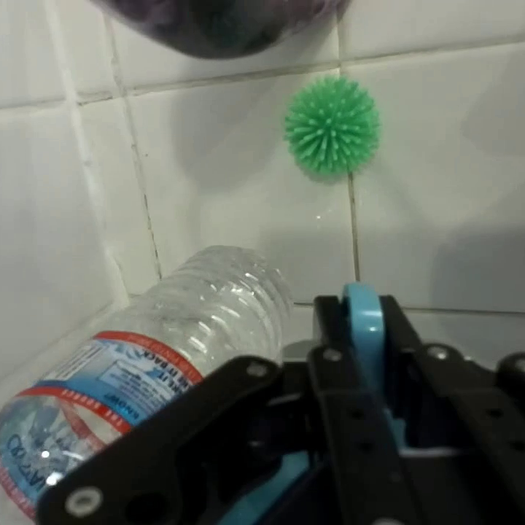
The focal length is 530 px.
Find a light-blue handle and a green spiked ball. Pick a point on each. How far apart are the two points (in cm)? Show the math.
Light-blue handle: pixel (367, 338), depth ≈ 15.0 cm
Green spiked ball: pixel (331, 125), depth ≈ 20.7 cm
Difference across the image ≈ 7.5 cm
Depth difference = 20.7 − 15.0 = 5.7 cm
Straight-line distance = √(difference across the image² + depth difference²) = √(7.5² + 5.7²) = 9.4 cm
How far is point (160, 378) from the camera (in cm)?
17.8
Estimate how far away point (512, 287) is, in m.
0.23
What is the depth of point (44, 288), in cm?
26.3
